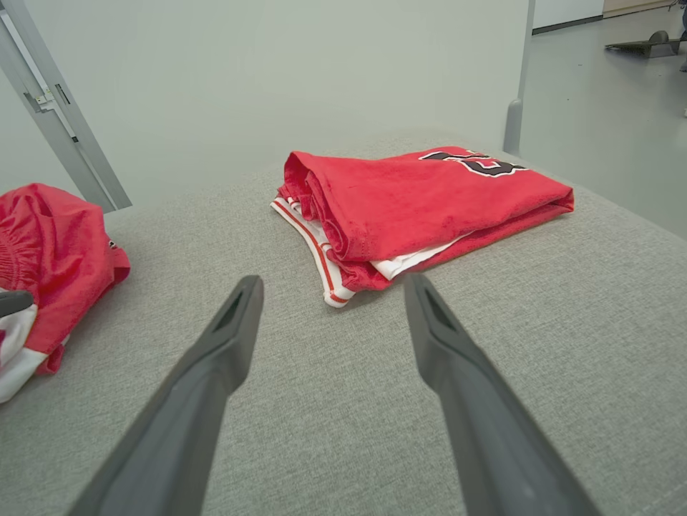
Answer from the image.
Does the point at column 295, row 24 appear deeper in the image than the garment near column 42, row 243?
yes
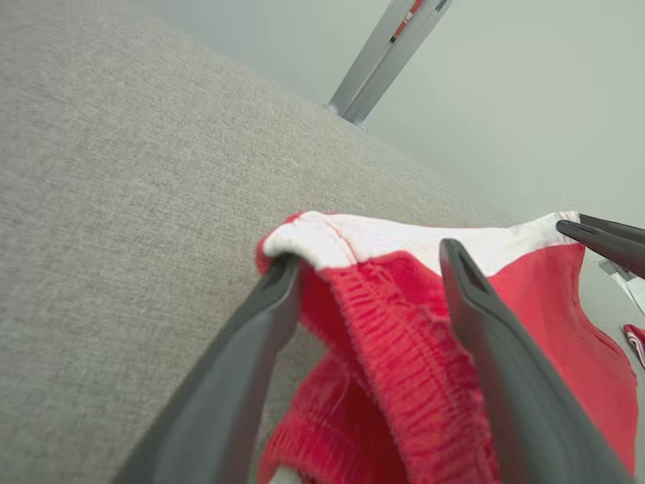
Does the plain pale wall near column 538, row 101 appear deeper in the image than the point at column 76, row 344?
yes
